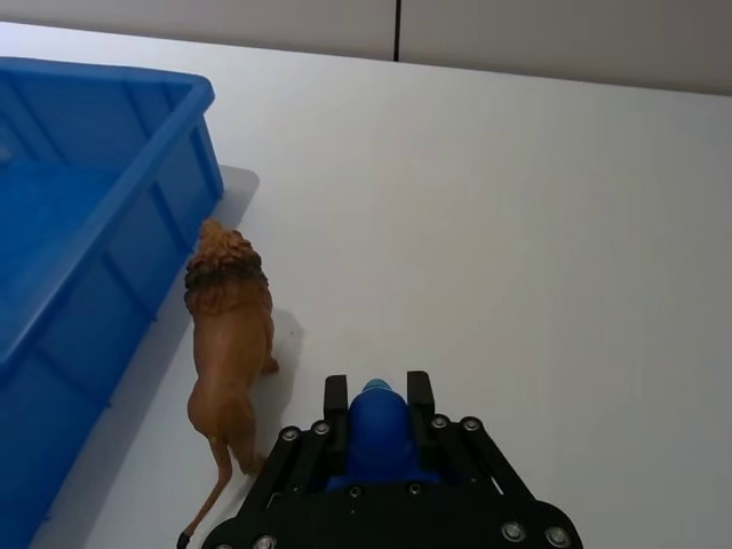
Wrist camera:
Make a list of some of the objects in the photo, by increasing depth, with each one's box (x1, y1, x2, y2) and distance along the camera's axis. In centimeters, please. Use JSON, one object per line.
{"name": "brown lion figurine", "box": [177, 220, 279, 549], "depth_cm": 17.4}
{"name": "blue plastic bin", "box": [0, 58, 223, 549], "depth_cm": 30.0}

